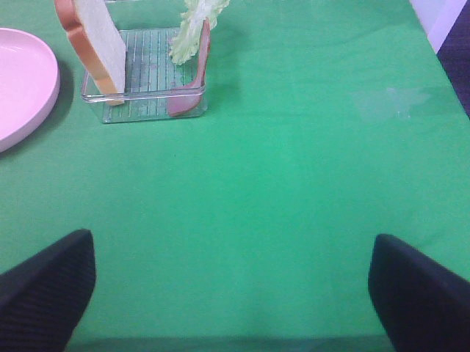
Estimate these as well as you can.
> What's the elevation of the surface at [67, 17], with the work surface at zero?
It's 0.12 meters up.
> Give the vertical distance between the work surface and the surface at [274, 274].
Its height is 0.00 meters.
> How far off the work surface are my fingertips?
The drop is 0.21 meters.
